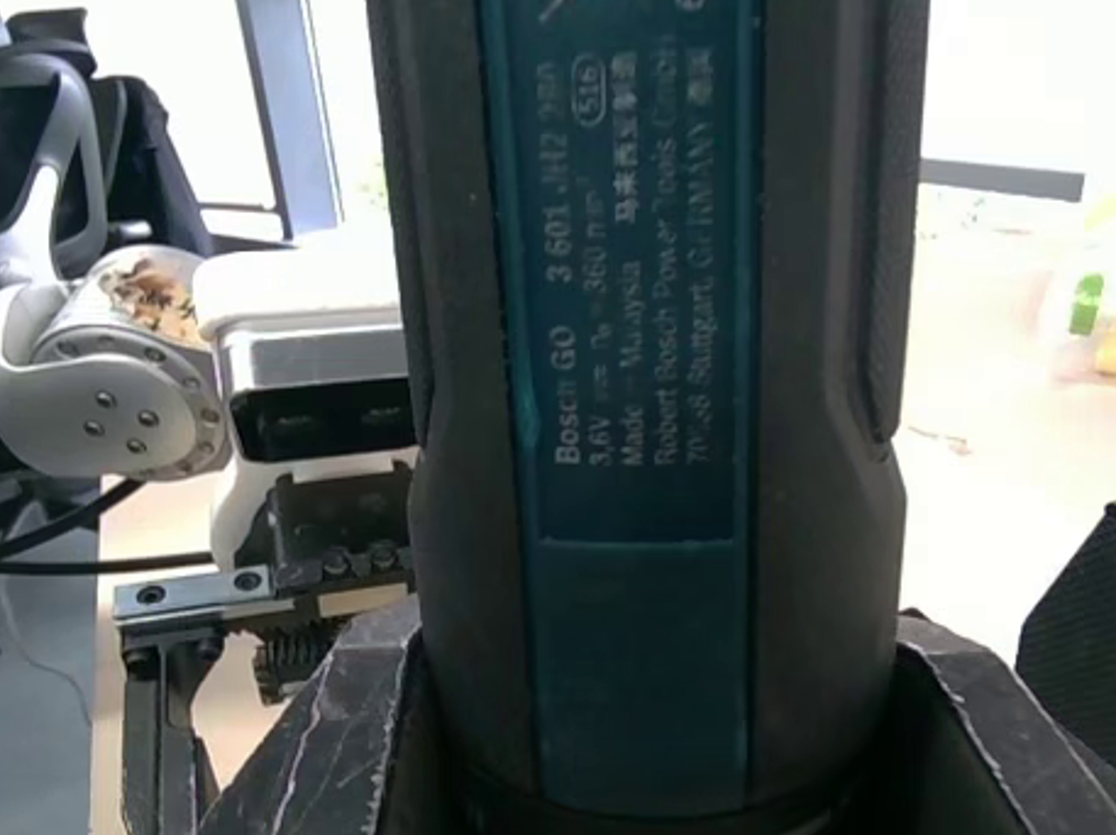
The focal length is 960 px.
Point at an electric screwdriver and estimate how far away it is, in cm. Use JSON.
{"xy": [650, 135], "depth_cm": 5.7}
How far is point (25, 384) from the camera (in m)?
0.261
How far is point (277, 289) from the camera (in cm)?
19.8
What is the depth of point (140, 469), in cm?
27.7
